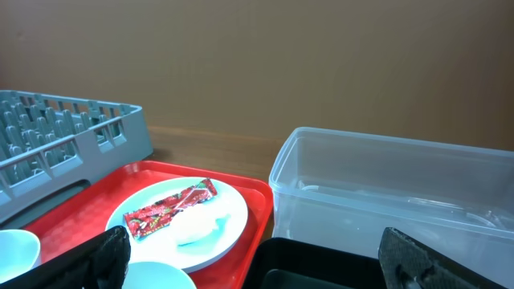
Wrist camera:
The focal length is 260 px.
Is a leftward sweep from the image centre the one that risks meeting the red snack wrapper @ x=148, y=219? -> yes
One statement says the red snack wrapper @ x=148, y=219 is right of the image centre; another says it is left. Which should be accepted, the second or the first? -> the second
